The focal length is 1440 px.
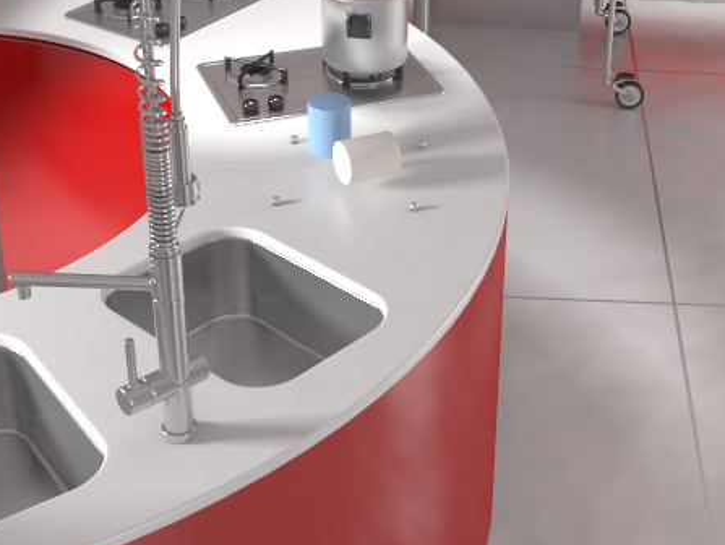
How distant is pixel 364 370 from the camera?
219 centimetres

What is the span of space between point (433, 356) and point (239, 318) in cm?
48

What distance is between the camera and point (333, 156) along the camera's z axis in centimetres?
264

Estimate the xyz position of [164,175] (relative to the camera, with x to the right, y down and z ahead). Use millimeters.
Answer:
(-246, -122, 1841)

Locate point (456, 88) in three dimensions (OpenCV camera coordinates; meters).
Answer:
(0.20, -0.39, 3.00)

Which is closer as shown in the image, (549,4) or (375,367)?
(375,367)

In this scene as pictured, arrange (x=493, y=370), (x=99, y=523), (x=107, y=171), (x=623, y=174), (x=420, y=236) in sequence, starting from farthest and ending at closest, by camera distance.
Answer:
(x=623, y=174)
(x=107, y=171)
(x=493, y=370)
(x=420, y=236)
(x=99, y=523)

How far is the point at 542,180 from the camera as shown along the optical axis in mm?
4448

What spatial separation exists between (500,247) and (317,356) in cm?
37

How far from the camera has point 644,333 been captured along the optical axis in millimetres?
3762

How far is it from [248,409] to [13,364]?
42cm

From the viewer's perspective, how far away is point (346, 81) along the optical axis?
299cm

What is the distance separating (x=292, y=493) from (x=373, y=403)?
180 millimetres

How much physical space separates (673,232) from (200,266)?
6.65 feet

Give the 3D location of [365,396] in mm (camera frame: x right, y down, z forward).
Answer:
(7, 181, 2142)

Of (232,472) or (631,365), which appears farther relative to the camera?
(631,365)

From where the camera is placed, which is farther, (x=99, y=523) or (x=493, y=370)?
(x=493, y=370)

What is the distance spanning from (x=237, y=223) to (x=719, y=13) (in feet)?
11.7

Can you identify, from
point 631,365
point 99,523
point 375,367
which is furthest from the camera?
point 631,365

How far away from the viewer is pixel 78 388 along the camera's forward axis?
85.4 inches

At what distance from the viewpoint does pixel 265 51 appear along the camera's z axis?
3155 mm

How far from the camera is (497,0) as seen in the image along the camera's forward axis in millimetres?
5383

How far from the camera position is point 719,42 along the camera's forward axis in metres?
5.33
